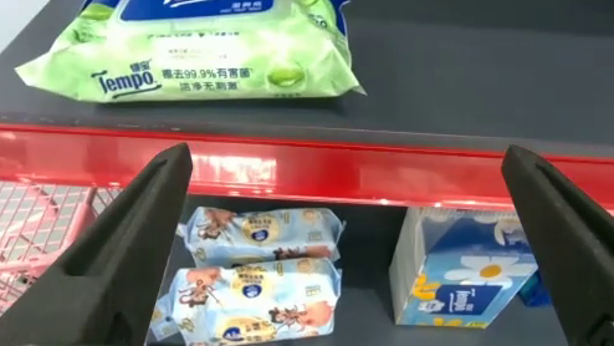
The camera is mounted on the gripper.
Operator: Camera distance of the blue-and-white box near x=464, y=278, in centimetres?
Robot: 49.6 cm
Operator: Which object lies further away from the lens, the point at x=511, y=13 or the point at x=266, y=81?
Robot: The point at x=511, y=13
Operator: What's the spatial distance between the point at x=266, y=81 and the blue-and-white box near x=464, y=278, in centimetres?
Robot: 37.6 cm
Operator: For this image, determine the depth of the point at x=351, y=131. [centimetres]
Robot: 26.1 cm
